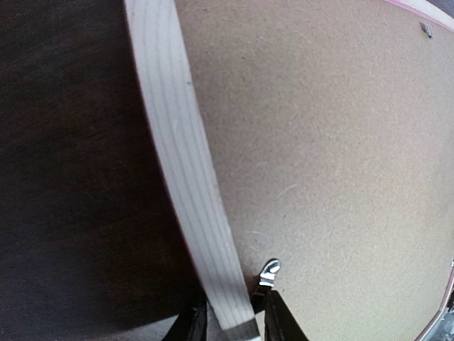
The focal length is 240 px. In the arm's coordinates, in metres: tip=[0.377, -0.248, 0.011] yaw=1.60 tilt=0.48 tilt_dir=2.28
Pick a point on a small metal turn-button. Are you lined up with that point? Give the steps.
Small metal turn-button: pixel (270, 269)
Spot straight below the gripper: (235, 301)
Gap right in the image ≈ 0.013 m
Gap up in the image ≈ 0.016 m
Image right, in the arm's axes = (cos(yaw), sin(yaw)) = (cos(1.60), sin(1.60)) = (-0.029, 1.000)
Image up, in the arm's axes = (-sin(yaw), cos(yaw)) = (-1.000, -0.029)
Move = gap right × image right + gap up × image up = 0.013 × (-0.029, 1.000) + 0.016 × (-1.000, -0.029) = (-0.016, 0.013) m
New position = tip + move = (0.377, -0.248) + (-0.016, 0.013) = (0.361, -0.235) m
Distance to move = √((-0.016)² + 0.013²) = 0.021 m
Lined up (within 0.02 m)? 0.021 ≥ 0.02, so no
